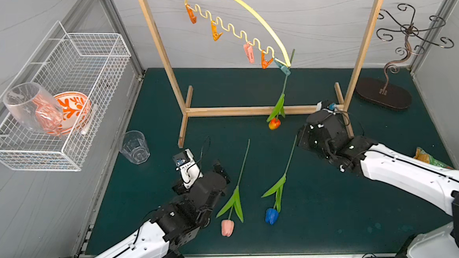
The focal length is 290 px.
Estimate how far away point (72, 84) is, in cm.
76.3
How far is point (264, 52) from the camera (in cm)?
77.5
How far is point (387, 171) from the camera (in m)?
0.55
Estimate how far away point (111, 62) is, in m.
0.73
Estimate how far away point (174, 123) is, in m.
1.03
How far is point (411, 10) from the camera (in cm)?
96.7
